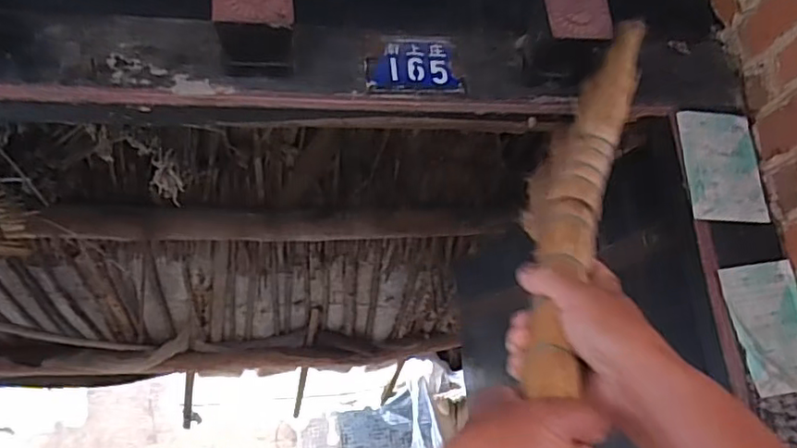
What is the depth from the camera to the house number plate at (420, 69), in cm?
65.1
